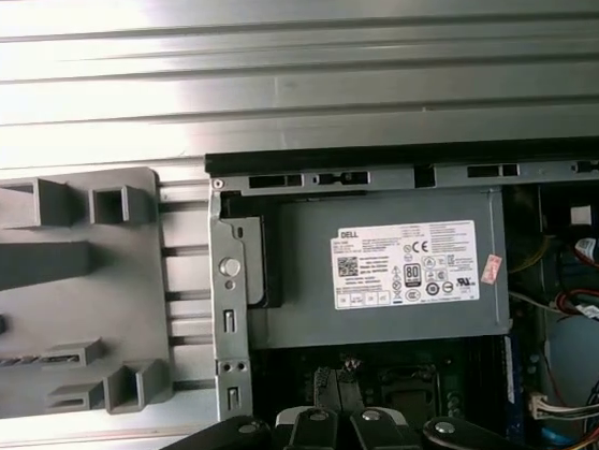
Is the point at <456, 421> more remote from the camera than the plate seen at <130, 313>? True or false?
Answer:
false
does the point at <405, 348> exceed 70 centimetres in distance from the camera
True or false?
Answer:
false
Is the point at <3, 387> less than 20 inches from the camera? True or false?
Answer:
true
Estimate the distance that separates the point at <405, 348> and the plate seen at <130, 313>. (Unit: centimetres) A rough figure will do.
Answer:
24 centimetres
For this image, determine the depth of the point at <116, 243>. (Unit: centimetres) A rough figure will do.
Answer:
38 centimetres
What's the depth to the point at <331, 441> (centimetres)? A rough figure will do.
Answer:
10 centimetres
